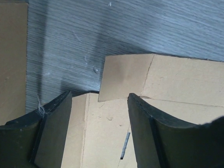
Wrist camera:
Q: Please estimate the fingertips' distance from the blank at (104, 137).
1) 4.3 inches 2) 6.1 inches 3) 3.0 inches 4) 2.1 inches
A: 1)
